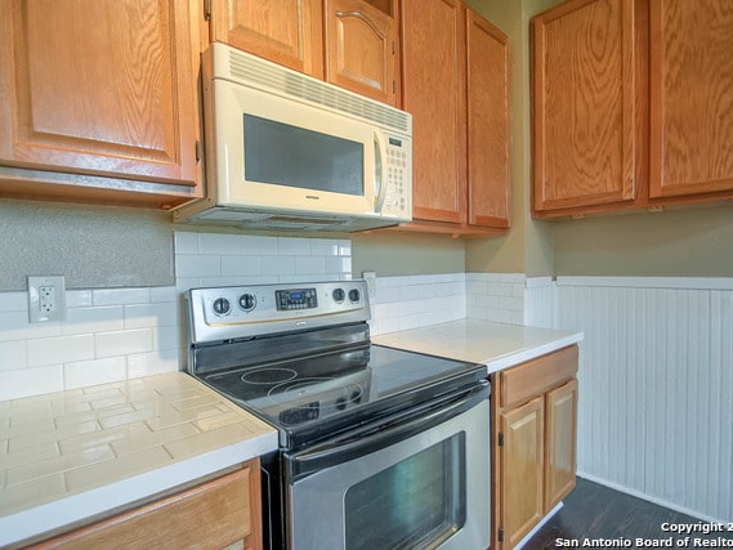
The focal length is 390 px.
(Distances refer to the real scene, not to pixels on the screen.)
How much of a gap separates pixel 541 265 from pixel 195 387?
1.86m

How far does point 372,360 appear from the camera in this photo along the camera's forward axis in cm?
142

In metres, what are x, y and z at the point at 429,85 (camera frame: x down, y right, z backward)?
(-0.79, 0.26, -1.66)

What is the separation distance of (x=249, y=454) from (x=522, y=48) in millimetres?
2232

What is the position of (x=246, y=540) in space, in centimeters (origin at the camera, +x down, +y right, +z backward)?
(54, -24, -78)

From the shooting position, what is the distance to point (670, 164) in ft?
5.45

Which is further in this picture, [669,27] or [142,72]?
[669,27]

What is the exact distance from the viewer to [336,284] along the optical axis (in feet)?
5.20

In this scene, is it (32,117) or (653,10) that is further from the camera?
(653,10)

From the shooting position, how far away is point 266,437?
2.58 feet

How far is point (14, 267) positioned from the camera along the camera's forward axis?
1.00 metres

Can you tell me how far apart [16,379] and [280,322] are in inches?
29.0

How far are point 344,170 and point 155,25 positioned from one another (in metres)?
0.60

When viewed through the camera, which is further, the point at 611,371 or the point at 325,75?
the point at 611,371

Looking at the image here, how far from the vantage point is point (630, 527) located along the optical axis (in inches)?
71.4

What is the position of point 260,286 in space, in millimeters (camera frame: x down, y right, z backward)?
(41, -371, -1362)

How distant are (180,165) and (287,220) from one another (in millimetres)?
410

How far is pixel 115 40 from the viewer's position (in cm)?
89

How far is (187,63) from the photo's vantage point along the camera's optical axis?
0.97 m

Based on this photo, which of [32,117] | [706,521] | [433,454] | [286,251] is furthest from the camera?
[706,521]

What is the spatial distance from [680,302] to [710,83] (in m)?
0.93

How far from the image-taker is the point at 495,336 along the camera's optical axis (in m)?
1.80

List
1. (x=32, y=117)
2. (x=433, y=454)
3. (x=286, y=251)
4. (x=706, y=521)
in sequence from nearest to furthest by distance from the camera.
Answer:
1. (x=32, y=117)
2. (x=433, y=454)
3. (x=286, y=251)
4. (x=706, y=521)
